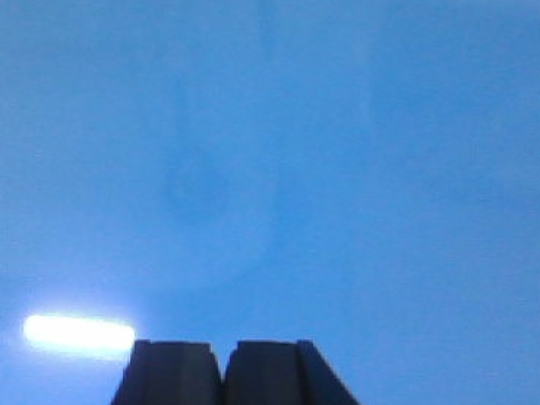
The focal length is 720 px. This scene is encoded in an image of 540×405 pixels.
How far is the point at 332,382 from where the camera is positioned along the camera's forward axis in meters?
0.101

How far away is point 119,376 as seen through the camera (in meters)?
0.384

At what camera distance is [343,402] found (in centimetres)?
9.6

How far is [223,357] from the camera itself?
34.2cm

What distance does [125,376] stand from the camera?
0.326 ft
